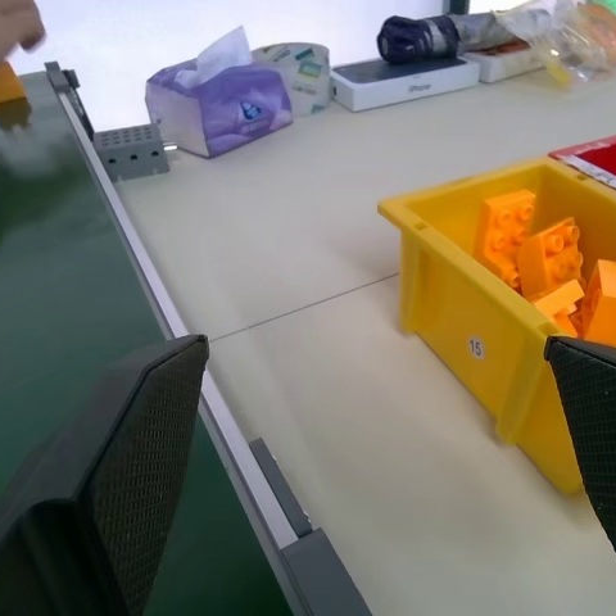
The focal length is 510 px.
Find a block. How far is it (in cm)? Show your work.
Location: (549, 259)
Endpoints: (519, 266), (578, 251)
Size in the image = √((578 − 519)² + (266 − 251)²) = 61 px
Physical size ≈ 3.3 cm
Depth = focal length × physical size ÷ size in the image = 510 × 3.3 ÷ 61 = 27.6 cm
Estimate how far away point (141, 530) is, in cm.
6.9
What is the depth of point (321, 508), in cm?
21.6
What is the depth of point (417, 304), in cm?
28.1
